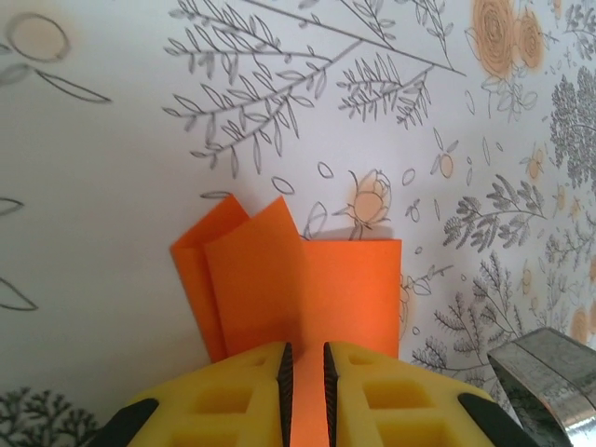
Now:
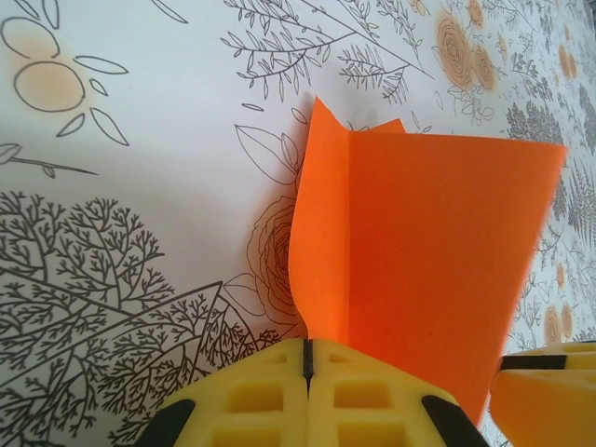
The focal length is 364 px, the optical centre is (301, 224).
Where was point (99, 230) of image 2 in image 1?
[4, 435]
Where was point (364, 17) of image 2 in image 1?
[375, 13]
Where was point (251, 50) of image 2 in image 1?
[211, 113]
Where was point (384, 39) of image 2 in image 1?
[401, 39]
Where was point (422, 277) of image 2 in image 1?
hidden
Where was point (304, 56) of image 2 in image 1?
[289, 97]
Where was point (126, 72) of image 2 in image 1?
[19, 205]
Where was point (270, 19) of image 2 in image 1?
[238, 56]
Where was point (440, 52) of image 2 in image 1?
[476, 34]
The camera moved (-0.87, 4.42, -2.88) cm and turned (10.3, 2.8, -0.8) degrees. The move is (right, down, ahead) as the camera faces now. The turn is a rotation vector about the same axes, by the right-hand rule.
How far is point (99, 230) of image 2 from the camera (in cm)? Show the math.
In image 1: (4, 435)
Lens distortion: small
Without the rotation = (4, 435) rotated by (-10.3, -2.8, 0.8) degrees = (-76, 542)
Shift in y = 542 - 230 = 312 px
Pixels from centre = 542 - 224 = 318 px
Depth = (focal length · move down - pixels from centre · move ahead) / shift = (364 · 4.42 - 318 · (-2.88)) / 312 = (1608.88 - (-915.84)) / 312 = 2524.72 / 312 = 8.1 cm
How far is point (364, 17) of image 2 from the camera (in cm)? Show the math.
In image 1: (375, 13)
Lens distortion: small
Without the rotation = (375, 13) rotated by (-10.3, -2.8, 0.8) degrees = (354, 95)
Shift in y = 95 - 17 = 78 px
Pixels from centre = 95 - 224 = -129 px
Depth = (focal length · move down - pixels from centre · move ahead) / shift = (364 · 4.42 - (-129) · (-2.88)) / 78 = (1608.88 - 371.52) / 78 = 1237.36 / 78 = 15.9 cm
